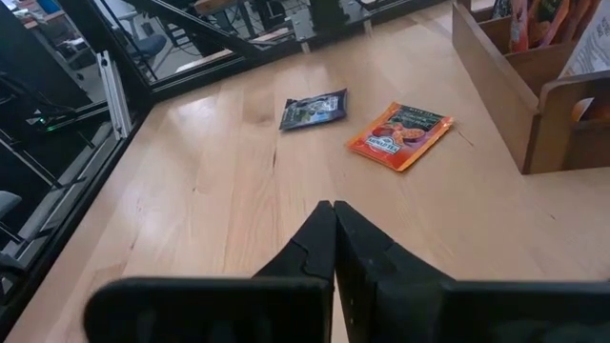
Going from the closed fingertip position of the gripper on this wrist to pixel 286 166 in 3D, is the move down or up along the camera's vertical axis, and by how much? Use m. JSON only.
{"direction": "up", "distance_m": 0.022}

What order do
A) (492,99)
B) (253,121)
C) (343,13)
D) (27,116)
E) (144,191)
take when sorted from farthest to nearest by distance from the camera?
(27,116) > (343,13) > (253,121) > (144,191) > (492,99)

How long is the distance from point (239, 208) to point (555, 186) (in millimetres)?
228

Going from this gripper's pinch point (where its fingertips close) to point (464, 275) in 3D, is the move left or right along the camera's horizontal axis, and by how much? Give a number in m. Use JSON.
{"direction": "right", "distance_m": 0.079}

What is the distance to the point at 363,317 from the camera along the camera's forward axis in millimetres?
70

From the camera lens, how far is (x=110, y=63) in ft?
1.62

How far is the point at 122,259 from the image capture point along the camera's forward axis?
26.6cm

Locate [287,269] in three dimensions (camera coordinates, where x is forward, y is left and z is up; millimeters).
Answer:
(63, 3, -20)

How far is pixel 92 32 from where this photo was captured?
0.48m

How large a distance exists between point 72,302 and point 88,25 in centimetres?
42.3

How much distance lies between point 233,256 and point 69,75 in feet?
12.46

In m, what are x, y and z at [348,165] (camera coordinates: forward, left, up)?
(0.269, -0.040, 0.004)

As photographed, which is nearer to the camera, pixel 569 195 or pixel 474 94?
pixel 569 195

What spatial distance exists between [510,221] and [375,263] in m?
0.16

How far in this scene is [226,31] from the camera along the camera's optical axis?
20.23 inches

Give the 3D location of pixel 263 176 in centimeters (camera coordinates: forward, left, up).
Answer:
(29.3, 3.7, -0.6)

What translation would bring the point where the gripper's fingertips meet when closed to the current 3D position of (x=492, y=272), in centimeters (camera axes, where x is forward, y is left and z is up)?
(5.7, -9.2, -3.7)

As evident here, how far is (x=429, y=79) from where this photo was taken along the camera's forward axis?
333mm

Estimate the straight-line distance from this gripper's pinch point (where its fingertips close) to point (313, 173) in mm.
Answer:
166

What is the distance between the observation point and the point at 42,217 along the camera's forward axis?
2004 mm

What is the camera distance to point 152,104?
557mm

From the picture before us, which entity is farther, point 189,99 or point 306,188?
point 189,99

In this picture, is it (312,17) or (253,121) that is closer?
(253,121)

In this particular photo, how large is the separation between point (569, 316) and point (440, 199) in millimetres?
188

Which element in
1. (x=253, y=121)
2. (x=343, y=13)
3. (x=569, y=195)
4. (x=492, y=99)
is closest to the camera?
(x=569, y=195)

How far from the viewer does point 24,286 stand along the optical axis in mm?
274

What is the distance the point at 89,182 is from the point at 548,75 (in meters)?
0.50
